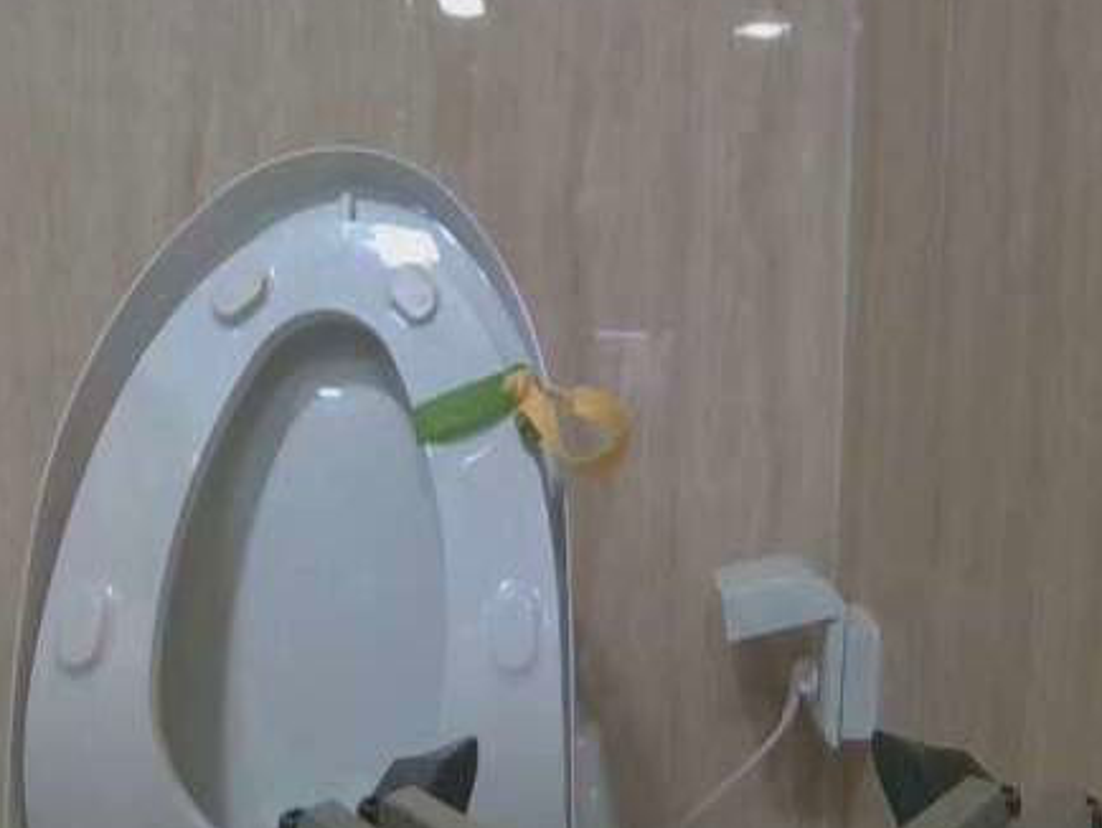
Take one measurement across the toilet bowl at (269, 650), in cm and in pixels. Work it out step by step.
Real size ≈ 38.7 cm
Opposite edges: (25, 600), (572, 712)
Apparent size = sqrt((572 - 25)^2 + (712 - 600)^2) = 558 px
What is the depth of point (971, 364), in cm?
65.7
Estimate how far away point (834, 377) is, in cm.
99.0
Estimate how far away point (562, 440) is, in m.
0.596
